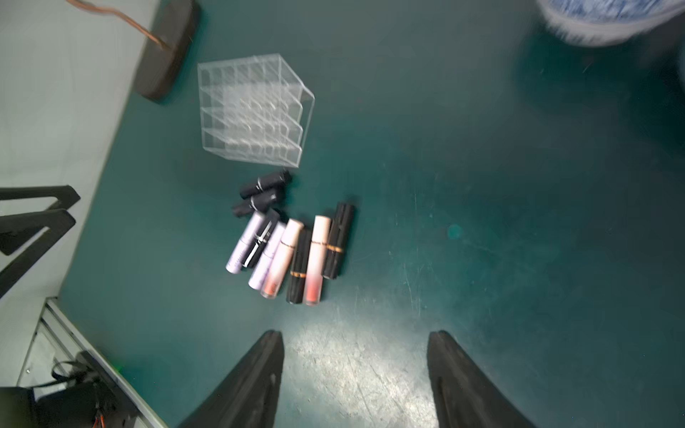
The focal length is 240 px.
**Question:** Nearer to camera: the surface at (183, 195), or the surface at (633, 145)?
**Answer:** Out of the surface at (183, 195) and the surface at (633, 145), closest to the camera is the surface at (633, 145).

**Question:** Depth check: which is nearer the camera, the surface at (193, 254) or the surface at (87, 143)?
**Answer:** Looking at the surface at (193, 254) and the surface at (87, 143), the camera sits closer to the surface at (193, 254).

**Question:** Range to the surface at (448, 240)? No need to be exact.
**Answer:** The range from the camera to the surface at (448, 240) is 24 cm.

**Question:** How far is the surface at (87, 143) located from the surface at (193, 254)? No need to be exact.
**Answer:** A string stretched from the surface at (87, 143) to the surface at (193, 254) would measure 42 cm.

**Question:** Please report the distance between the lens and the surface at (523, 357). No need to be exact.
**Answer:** The camera is separated from the surface at (523, 357) by 20 cm.

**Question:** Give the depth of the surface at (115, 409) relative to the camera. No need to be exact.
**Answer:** In camera coordinates, the surface at (115, 409) has a depth of 36 cm.

